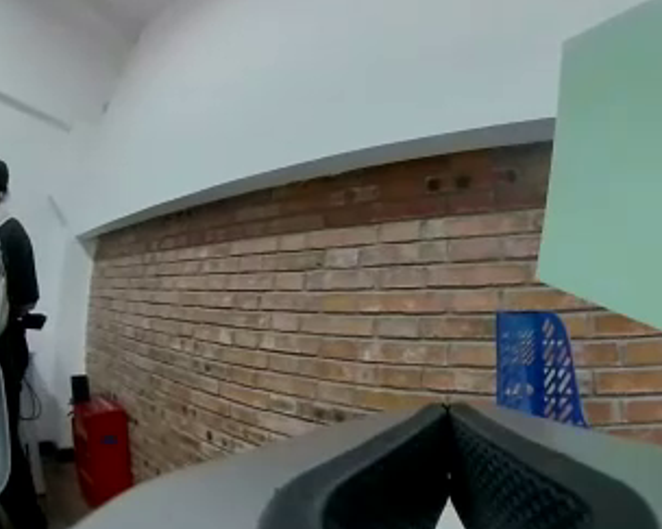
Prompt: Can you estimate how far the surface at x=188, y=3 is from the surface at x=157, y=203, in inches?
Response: 59.5 in.

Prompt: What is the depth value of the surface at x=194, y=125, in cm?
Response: 125.4 cm.

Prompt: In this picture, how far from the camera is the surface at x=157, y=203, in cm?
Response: 131.0 cm.

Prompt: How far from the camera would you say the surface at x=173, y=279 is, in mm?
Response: 1415 mm.

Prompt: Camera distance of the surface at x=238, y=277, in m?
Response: 1.145 m.

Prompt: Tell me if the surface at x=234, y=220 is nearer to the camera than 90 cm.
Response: No.

